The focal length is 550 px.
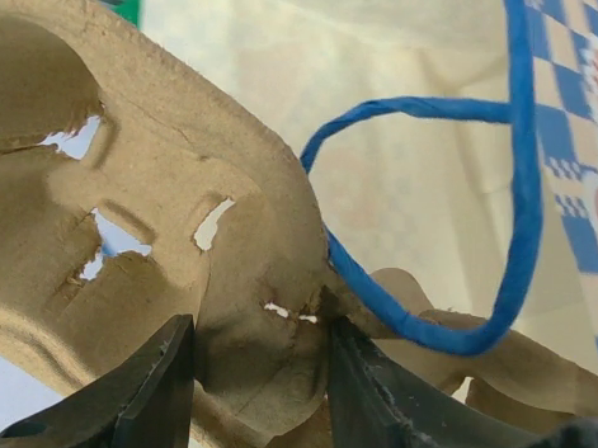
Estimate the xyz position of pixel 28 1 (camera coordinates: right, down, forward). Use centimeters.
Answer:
(-5.0, -4.1, 10.0)

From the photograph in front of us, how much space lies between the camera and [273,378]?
0.129 metres

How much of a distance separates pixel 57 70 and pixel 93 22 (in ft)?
0.125

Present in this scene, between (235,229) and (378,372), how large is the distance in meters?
0.050

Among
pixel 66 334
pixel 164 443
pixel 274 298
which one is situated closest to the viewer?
pixel 164 443

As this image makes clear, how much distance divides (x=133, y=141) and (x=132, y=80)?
49mm

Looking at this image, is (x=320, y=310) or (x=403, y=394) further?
(x=320, y=310)

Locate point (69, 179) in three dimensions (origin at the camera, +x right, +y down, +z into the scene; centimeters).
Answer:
(-6.9, -1.3, 16.1)

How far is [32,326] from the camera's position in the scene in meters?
0.144

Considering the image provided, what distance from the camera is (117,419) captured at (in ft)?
0.256

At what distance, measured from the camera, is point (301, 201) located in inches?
4.35

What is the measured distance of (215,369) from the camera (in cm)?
13.0

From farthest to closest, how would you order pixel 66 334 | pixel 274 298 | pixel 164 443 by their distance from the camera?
pixel 66 334, pixel 274 298, pixel 164 443

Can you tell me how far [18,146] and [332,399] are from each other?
104 mm

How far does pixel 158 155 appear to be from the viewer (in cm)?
15.0

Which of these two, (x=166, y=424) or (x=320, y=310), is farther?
(x=320, y=310)

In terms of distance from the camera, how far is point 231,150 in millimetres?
108

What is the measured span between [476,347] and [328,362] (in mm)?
34

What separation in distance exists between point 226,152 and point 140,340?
0.077m

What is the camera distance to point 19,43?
4.64 inches

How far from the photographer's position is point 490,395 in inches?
5.31

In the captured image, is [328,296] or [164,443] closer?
[164,443]

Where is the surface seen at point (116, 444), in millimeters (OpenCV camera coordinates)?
(-24, 29, 68)
